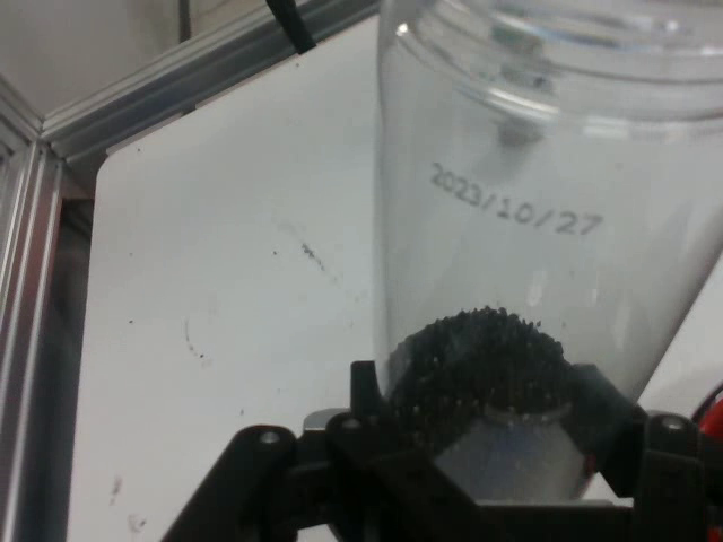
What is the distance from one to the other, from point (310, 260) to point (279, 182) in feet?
0.349

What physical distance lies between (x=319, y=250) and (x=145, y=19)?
1.482m

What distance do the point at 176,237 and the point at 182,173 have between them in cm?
8.8

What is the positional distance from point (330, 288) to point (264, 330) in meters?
0.058

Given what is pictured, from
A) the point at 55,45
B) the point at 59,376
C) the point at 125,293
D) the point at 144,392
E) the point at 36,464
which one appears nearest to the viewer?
the point at 144,392

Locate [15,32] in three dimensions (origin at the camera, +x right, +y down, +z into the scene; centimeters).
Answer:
(-57.0, -39.4, 113.3)

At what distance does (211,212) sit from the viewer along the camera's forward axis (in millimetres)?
618

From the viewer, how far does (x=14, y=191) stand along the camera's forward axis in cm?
86.3

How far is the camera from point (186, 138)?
2.332 feet

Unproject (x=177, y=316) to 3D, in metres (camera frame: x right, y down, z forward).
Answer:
(-0.149, 0.037, 0.555)

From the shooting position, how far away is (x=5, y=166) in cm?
91.9

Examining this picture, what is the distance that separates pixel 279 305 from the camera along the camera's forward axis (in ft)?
1.696

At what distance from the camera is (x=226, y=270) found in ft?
1.851

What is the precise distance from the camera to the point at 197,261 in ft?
1.923

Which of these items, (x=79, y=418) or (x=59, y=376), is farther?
(x=59, y=376)

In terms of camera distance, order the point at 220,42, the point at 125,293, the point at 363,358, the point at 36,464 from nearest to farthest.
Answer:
the point at 363,358 → the point at 125,293 → the point at 36,464 → the point at 220,42

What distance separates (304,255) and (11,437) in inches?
13.83

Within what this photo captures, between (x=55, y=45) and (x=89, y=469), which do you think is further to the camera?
(x=55, y=45)

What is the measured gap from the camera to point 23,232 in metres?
0.819

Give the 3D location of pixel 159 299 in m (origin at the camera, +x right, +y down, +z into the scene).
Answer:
(-0.170, 0.024, 0.576)

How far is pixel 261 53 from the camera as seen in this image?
36.15 inches

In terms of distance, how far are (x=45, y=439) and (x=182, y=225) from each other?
0.888ft

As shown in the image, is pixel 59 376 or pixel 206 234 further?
pixel 59 376
